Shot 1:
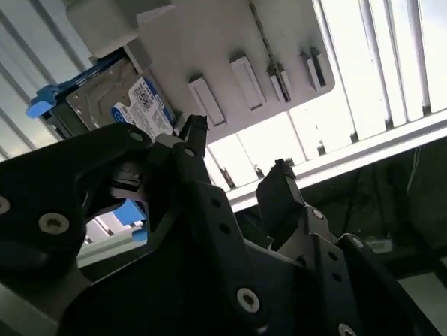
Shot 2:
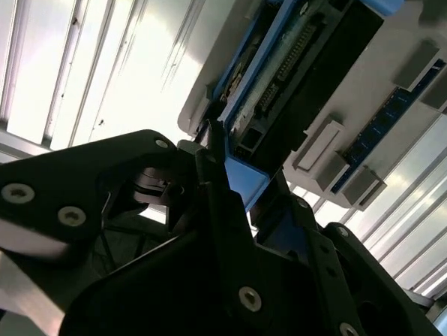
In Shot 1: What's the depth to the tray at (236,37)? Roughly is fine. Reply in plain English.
Depth: 0.29 m.

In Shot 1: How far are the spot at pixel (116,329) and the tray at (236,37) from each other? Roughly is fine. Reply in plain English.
approx 0.28 m

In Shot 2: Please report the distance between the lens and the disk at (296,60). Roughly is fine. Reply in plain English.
It's roughly 0.11 m from the lens.

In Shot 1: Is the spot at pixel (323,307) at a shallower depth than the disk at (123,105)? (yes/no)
yes

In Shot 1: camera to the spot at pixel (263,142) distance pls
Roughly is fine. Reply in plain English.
0.36 m or so.

